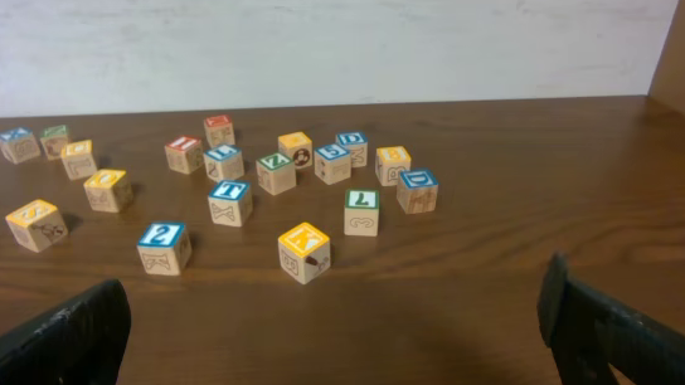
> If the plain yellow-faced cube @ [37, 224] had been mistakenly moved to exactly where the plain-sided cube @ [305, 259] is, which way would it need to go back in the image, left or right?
left
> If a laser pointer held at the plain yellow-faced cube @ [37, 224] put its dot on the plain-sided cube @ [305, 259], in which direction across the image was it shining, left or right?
right
